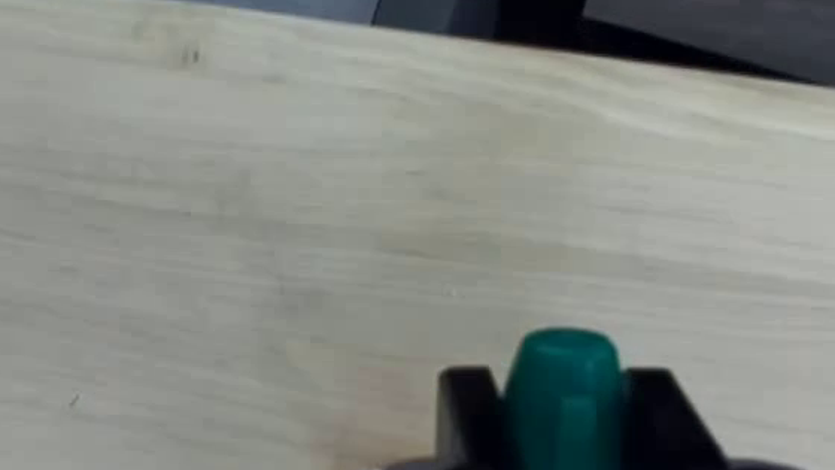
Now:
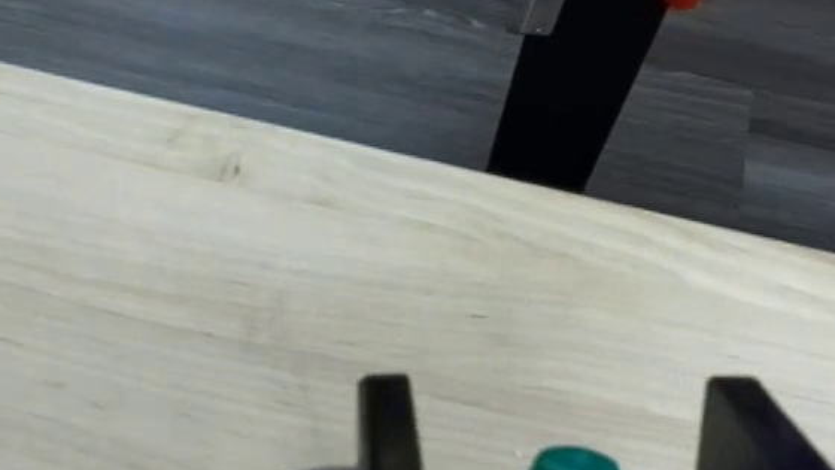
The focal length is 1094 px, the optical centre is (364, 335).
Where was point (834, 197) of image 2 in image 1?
out of view
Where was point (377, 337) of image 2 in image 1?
[331, 201]
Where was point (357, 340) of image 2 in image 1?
[313, 206]
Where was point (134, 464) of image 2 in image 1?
[138, 331]
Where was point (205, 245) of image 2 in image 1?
[175, 133]
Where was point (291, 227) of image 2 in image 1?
[248, 107]
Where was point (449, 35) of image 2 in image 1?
out of view
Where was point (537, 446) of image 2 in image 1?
[470, 285]
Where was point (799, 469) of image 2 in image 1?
on the gripper
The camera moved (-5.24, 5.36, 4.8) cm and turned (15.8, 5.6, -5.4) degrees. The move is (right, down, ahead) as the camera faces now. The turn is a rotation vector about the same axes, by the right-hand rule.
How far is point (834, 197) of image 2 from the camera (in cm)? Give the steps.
Same point in image 1: out of view, so can't triangulate
Estimated depth ≈ 139.3 cm
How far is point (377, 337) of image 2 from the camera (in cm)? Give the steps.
Same point in image 1: (331, 201)
Lens distortion: small
Without the rotation = (331, 201) rotated by (-15.8, -5.6, 5.4) degrees = (221, 497)
Shift in y = 497 - 337 = 160 px
Pixels from centre = 497 - 335 = 162 px
Depth = (focal length · move down - pixels from centre · move ahead) / shift = (1094 · 5.36 - 162 · 4.8) / 160 = (5863.84 - 777.6) / 160 = 5086.24 / 160 = 31.8 cm
